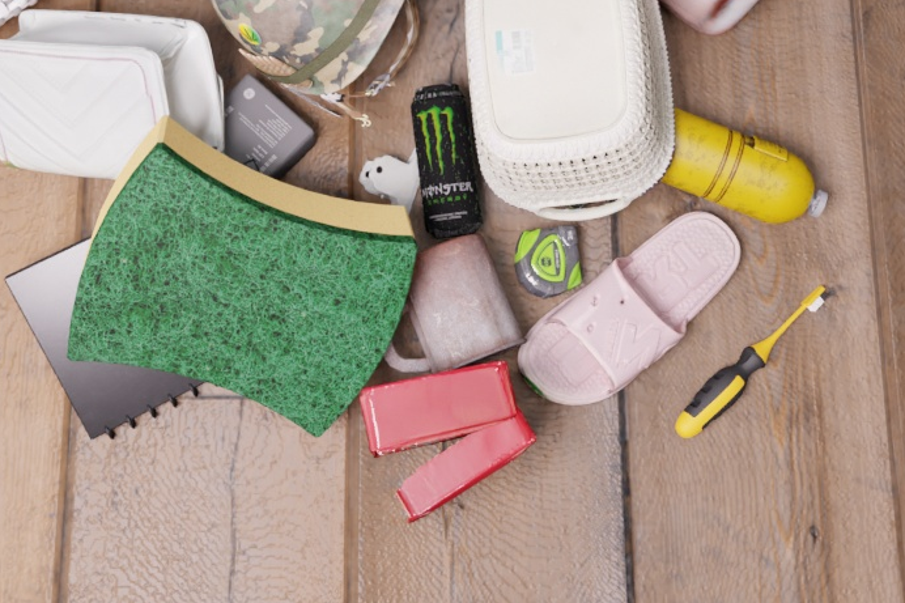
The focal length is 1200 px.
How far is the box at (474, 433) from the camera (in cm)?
100.1
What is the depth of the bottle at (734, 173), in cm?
110.8
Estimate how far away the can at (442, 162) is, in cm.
109.5
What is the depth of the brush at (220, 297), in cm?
98.3
